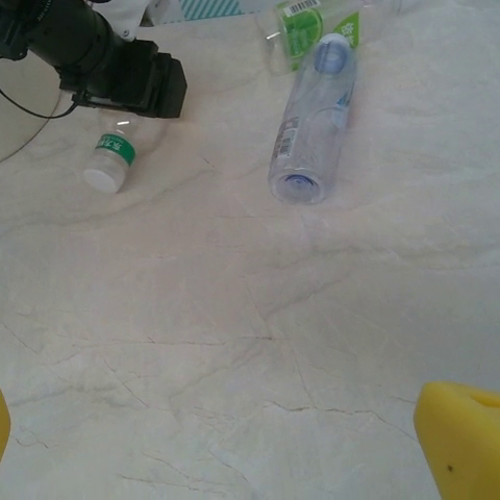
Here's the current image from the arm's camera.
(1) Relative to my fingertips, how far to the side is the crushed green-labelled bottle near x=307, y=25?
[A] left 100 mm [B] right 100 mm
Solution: B
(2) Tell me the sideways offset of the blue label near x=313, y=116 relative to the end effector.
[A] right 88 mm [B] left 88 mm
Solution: A
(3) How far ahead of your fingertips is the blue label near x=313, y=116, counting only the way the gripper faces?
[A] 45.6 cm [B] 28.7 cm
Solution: B
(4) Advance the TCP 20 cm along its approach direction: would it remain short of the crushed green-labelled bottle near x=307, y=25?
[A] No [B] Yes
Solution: B
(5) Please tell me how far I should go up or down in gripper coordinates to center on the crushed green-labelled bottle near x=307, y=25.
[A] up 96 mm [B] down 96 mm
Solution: A
